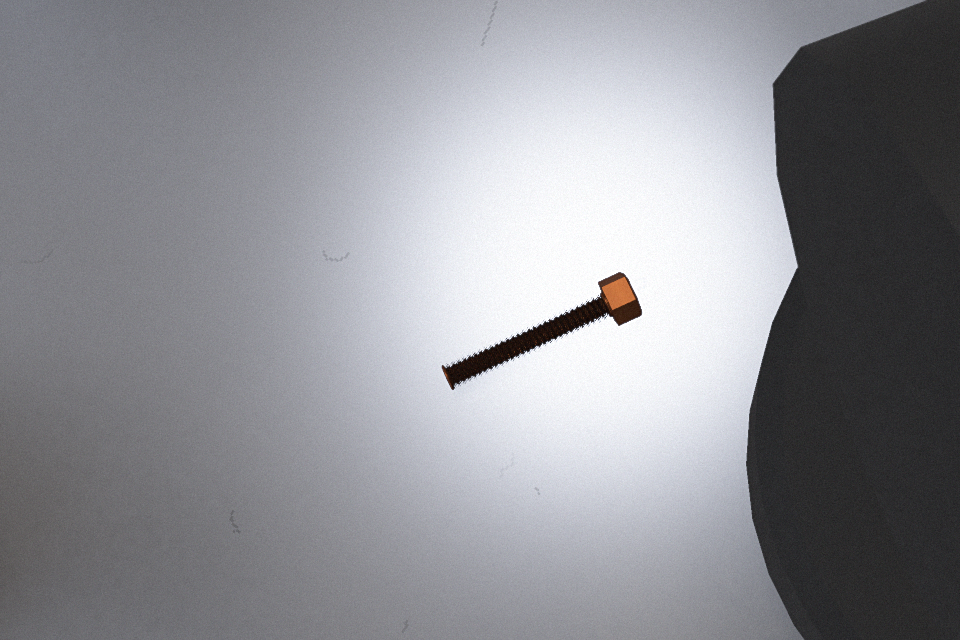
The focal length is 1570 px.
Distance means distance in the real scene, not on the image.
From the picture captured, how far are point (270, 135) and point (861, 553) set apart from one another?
5.31 inches

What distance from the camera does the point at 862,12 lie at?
0.948 feet

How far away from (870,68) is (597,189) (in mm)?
153

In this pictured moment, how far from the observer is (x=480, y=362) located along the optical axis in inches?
10.85

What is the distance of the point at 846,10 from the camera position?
289mm

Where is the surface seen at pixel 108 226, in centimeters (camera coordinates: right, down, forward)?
(-7.0, -1.8, 29.6)

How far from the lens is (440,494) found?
0.277 m

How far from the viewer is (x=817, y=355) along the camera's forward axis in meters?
0.240

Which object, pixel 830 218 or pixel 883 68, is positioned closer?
pixel 883 68

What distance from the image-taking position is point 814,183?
0.532 feet

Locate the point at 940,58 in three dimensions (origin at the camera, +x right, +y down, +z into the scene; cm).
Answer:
(3.8, -2.2, 13.1)

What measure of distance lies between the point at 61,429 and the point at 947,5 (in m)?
0.194

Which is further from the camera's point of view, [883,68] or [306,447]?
[306,447]

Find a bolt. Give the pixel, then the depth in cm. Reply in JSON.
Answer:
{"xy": [608, 303], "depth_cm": 27.5}

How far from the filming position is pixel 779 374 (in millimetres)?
241

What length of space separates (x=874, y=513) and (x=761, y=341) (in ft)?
0.167

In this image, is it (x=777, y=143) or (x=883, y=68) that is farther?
(x=777, y=143)

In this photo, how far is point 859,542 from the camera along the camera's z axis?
23.3 centimetres
